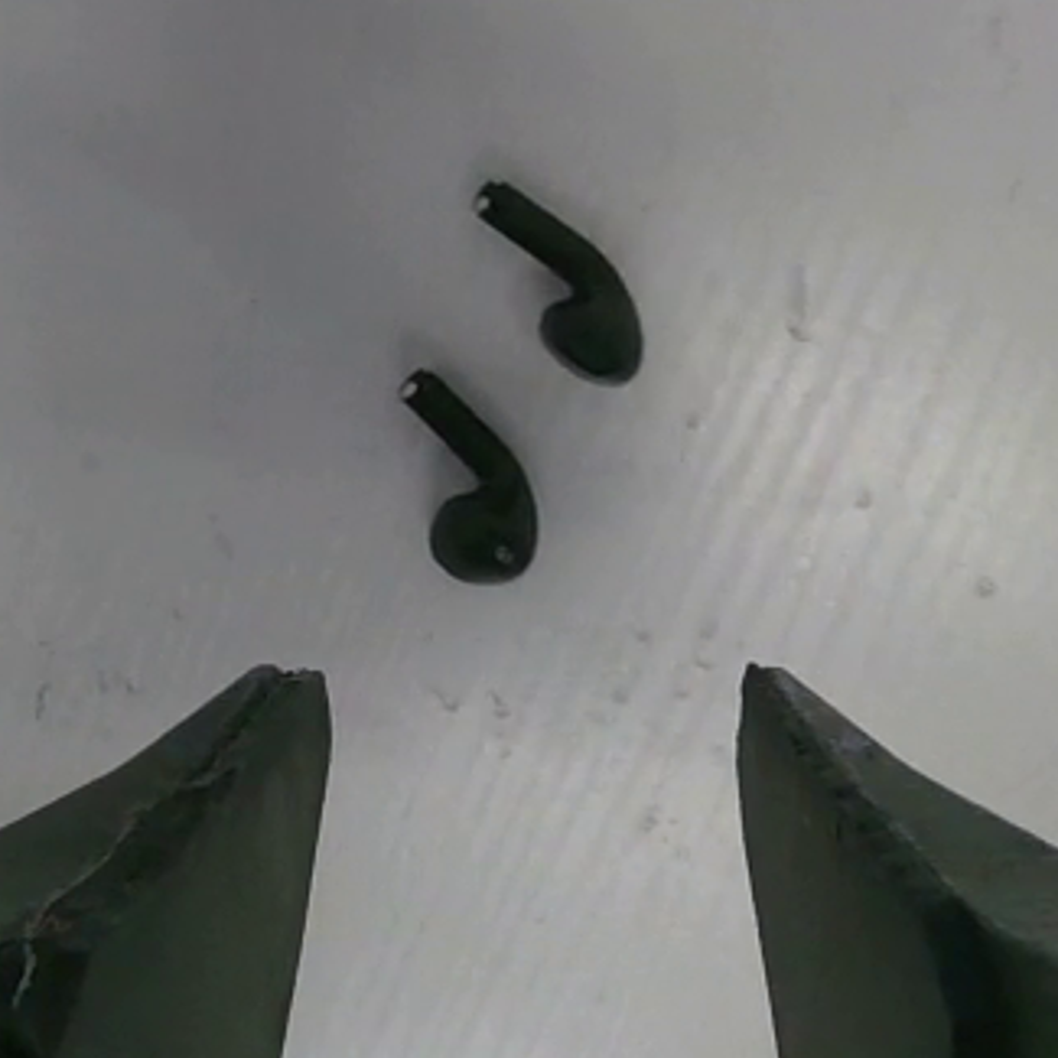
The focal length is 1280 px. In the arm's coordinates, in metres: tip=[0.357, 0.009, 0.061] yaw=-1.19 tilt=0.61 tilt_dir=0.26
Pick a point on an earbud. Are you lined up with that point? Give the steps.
Earbud: at (483, 532)
Going straight down, the gripper lands at: (507, 581)
Gap right in the image ≈ -0.003 m
Gap up in the image ≈ 0.008 m
Image right, in the arm's axes = (cos(yaw), sin(yaw)) = (cos(-1.19), sin(-1.19)) = (0.372, -0.928)
Image up, in the arm's axes = (-sin(yaw), cos(yaw)) = (0.928, 0.372)
Move = gap right × image right + gap up × image up = -0.003 × (0.372, -0.928) + 0.008 × (0.928, 0.372) = (0.006, 0.006) m
New position = tip + move = (0.357, 0.009) + (0.006, 0.006) = (0.363, 0.015) m
Distance to move = √(0.006² + 0.006²) = 0.008 m
Lined up (within 0.02 m)? 0.008 < 0.02, so yes
